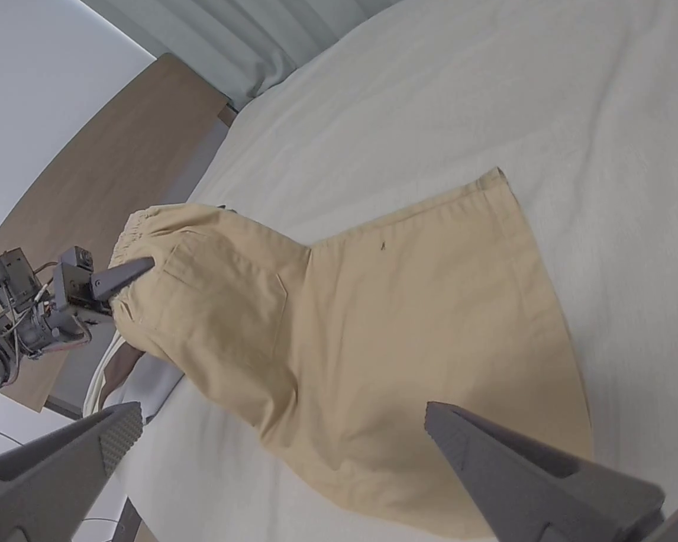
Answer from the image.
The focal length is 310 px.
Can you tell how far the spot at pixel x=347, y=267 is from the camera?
The spot at pixel x=347, y=267 sits about 317 millimetres away.
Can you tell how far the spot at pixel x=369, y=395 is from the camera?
The spot at pixel x=369, y=395 sits about 237 millimetres away.
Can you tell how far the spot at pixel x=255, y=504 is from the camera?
The spot at pixel x=255, y=504 sits about 247 millimetres away.
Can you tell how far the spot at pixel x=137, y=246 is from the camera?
The spot at pixel x=137, y=246 sits about 267 millimetres away.
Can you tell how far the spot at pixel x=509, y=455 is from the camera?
The spot at pixel x=509, y=455 sits about 63 millimetres away.
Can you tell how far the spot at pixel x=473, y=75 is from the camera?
The spot at pixel x=473, y=75 sits about 381 millimetres away.
